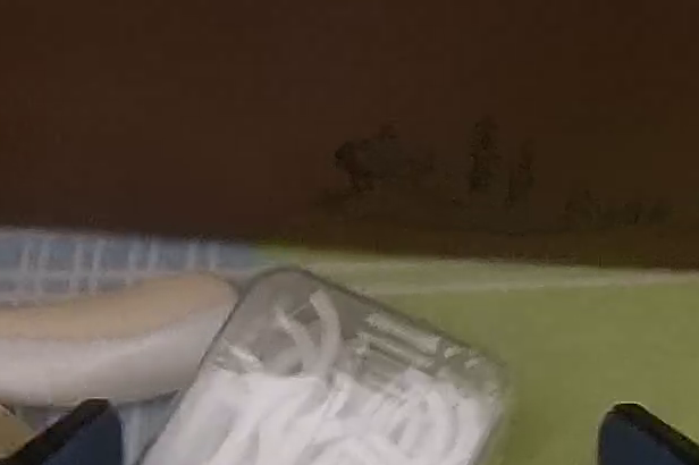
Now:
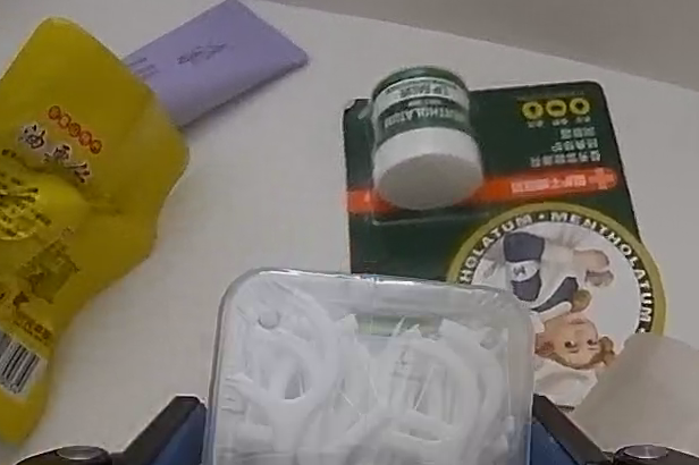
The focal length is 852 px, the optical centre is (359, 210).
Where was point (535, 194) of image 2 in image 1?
out of view
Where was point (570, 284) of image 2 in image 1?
out of view
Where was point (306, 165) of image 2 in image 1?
out of view
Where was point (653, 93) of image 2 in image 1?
out of view
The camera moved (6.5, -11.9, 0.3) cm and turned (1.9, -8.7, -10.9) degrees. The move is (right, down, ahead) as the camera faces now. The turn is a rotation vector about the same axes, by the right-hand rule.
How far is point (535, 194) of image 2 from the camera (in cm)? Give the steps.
Match in image 1: out of view, so can't triangulate
Depth ≈ 26.0 cm
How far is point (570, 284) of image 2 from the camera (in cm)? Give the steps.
Match in image 1: out of view, so can't triangulate
Depth ≈ 24.4 cm
